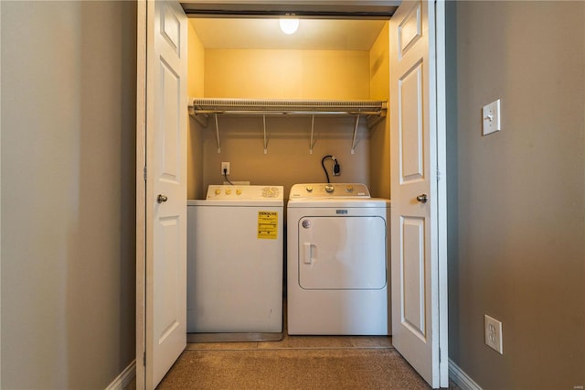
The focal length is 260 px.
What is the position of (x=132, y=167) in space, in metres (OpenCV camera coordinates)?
(-0.79, -0.13, 1.29)

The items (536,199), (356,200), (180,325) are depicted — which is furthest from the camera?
(356,200)

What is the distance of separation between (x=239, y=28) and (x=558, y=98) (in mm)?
2070

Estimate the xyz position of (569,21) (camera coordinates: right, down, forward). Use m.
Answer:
(0.81, -0.51, 0.77)

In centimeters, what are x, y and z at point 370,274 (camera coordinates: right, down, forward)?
(49, 50, 166)

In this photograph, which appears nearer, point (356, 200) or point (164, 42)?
point (164, 42)

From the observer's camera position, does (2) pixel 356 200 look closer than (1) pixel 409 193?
No

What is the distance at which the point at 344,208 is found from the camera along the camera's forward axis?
1671mm

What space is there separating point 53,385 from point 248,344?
3.10 ft

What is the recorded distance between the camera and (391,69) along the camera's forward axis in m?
1.53

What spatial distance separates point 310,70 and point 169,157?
1656mm

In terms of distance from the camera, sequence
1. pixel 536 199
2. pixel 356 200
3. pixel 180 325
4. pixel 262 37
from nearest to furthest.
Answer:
pixel 536 199 < pixel 180 325 < pixel 356 200 < pixel 262 37

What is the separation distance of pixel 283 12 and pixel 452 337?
194 centimetres

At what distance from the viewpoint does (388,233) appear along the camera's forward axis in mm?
1666

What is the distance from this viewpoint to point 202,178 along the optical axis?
2.31m

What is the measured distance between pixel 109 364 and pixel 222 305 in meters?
0.66

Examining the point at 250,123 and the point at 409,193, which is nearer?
the point at 409,193

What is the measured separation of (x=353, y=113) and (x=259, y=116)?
2.71ft

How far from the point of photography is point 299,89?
241 centimetres

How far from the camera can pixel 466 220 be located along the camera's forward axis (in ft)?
3.81

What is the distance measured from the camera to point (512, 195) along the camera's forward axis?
37.0 inches

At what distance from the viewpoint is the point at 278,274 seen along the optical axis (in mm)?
1688

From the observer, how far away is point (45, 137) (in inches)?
32.6
